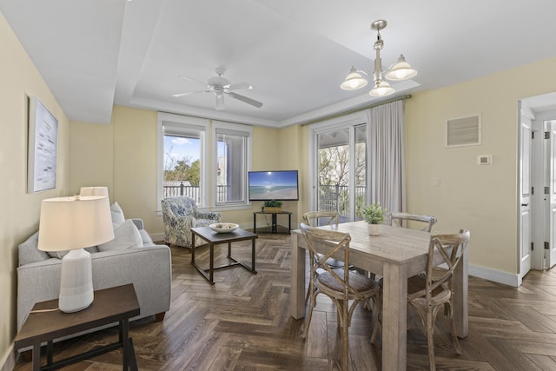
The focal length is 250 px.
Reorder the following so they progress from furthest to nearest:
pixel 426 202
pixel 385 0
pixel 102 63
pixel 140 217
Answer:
pixel 140 217, pixel 426 202, pixel 102 63, pixel 385 0

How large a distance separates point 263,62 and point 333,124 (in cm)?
253

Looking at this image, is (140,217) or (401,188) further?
(140,217)

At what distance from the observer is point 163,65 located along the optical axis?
10.3 feet

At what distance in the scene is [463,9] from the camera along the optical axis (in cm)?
189

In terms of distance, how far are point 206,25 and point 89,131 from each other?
10.3 feet

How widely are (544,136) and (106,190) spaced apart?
19.2 ft

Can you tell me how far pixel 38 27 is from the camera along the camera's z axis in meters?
1.57

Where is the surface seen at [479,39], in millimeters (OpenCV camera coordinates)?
(1829, -1322, 2297)

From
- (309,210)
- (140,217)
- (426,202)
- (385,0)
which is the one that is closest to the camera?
(385,0)

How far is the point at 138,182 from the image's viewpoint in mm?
4668

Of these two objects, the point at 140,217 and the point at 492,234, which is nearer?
the point at 492,234

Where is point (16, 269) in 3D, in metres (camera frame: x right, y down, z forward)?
(-1.79, 0.58, 1.74)

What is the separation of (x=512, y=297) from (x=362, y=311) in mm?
1639

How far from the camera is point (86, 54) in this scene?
75.9 inches

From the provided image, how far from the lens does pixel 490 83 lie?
9.89 ft

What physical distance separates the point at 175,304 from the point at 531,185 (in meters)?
4.58

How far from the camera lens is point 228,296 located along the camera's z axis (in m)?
2.61

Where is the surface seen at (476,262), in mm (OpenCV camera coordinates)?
(2494, 972, 3188)

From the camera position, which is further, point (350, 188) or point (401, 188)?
point (350, 188)

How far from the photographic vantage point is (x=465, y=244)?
176 centimetres

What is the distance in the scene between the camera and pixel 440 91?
11.3ft

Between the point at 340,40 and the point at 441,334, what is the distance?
260 centimetres
